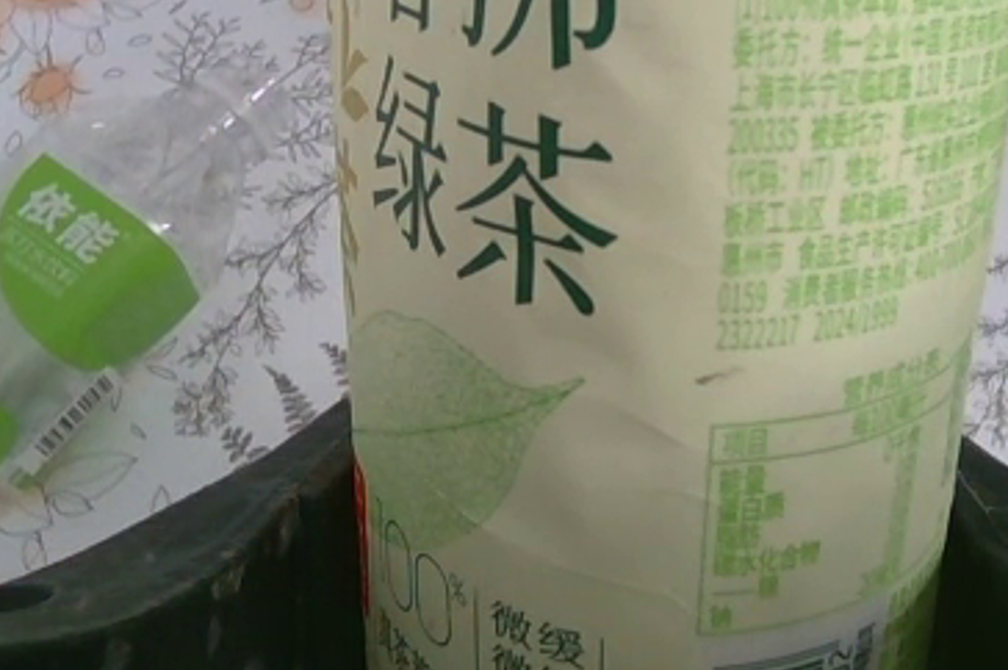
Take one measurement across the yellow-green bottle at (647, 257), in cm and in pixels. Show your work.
True span: about 5.1 cm
Edges: (344, 257), (987, 257)
Span in the image = 987 - 344 = 643 px
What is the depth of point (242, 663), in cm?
7.8
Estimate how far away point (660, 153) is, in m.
0.069
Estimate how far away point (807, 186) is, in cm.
7.1
